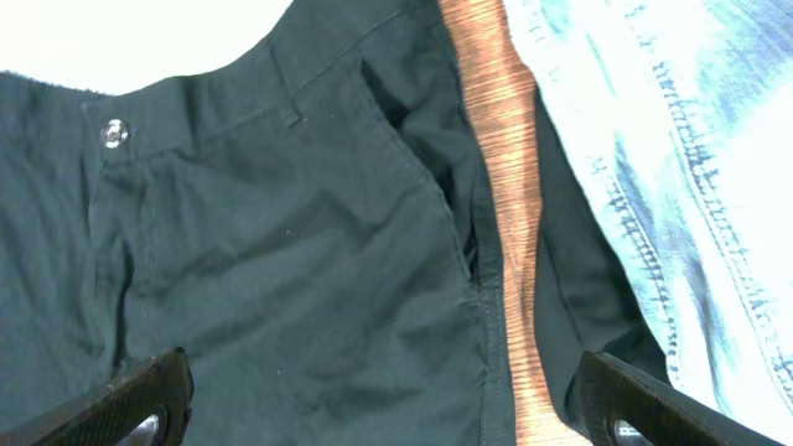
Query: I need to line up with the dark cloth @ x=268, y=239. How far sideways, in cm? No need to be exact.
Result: Something like 8 cm to the left.
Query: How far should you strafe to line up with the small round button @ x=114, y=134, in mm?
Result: 177 mm to the left or so.
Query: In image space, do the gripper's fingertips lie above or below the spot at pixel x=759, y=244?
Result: In the camera image, the gripper's fingertips are below the spot at pixel x=759, y=244.
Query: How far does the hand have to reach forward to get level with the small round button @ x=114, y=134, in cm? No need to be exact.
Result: 18 cm or so.
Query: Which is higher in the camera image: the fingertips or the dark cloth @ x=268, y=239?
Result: In the camera image, the dark cloth @ x=268, y=239 appears higher than the fingertips.
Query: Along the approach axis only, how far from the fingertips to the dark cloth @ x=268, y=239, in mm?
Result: 143 mm from the fingertips.
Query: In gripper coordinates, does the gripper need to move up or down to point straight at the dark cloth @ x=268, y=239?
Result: Go down.
